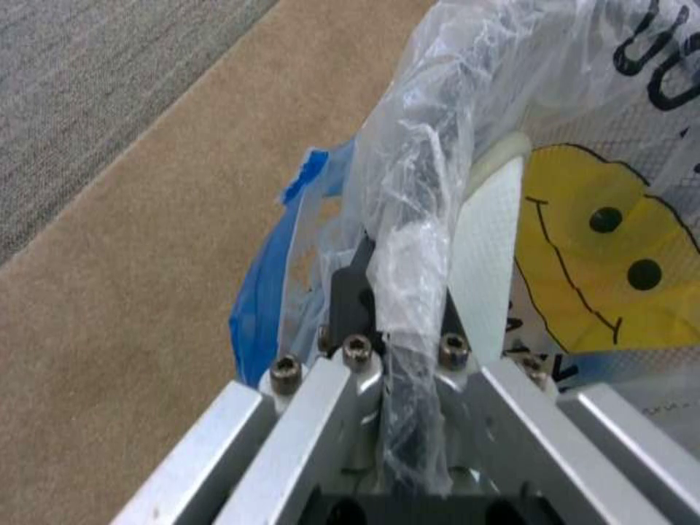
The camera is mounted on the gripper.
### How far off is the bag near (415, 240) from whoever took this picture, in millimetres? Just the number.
104

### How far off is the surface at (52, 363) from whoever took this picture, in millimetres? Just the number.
362

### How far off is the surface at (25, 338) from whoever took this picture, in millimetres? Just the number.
365

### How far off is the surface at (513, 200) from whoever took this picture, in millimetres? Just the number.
163

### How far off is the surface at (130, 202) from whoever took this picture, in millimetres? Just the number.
449

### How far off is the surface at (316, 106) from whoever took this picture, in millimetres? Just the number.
613

